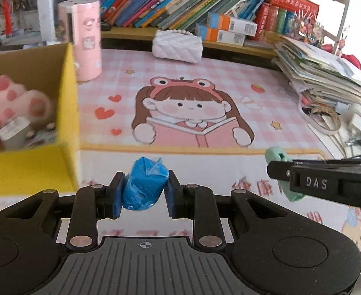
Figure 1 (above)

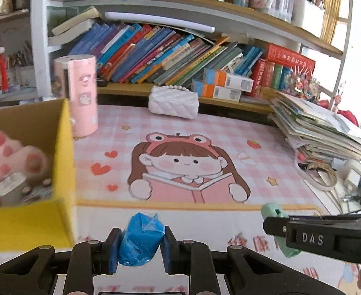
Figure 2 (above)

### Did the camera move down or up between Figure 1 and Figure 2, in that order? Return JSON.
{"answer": "up"}

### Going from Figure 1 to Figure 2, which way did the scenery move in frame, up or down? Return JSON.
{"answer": "down"}

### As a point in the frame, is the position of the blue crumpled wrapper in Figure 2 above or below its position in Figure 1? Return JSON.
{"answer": "below"}

